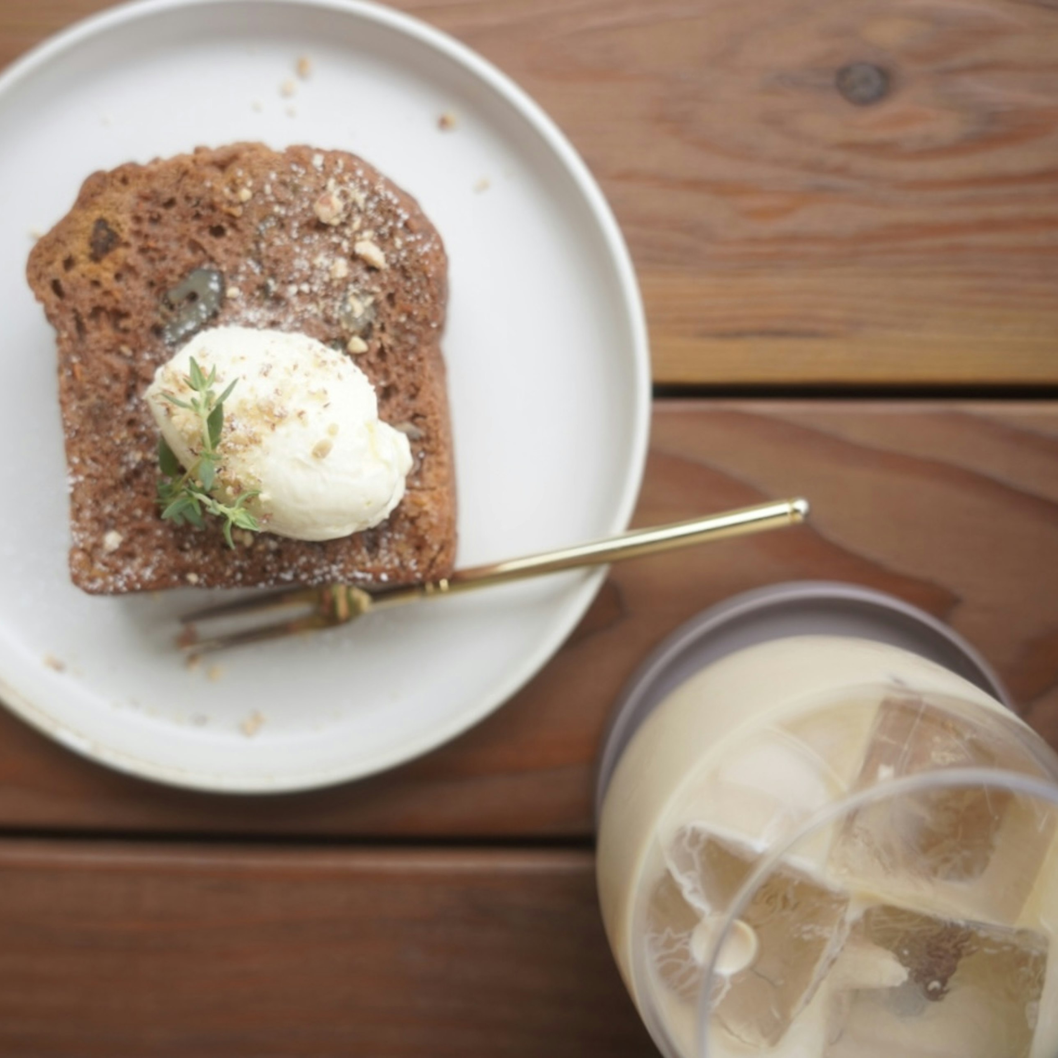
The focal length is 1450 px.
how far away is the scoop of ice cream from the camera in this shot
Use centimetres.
28.5 centimetres
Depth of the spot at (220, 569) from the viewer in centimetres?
31.6 centimetres
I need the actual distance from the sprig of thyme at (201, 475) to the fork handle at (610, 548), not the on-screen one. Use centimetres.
9.2 centimetres
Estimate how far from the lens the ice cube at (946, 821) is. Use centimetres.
26.5 centimetres
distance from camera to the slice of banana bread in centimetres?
31.2 centimetres
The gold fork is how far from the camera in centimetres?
32.2 centimetres
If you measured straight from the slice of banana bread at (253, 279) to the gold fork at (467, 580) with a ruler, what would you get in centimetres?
8.1 centimetres
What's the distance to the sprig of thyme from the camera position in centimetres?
28.5 centimetres
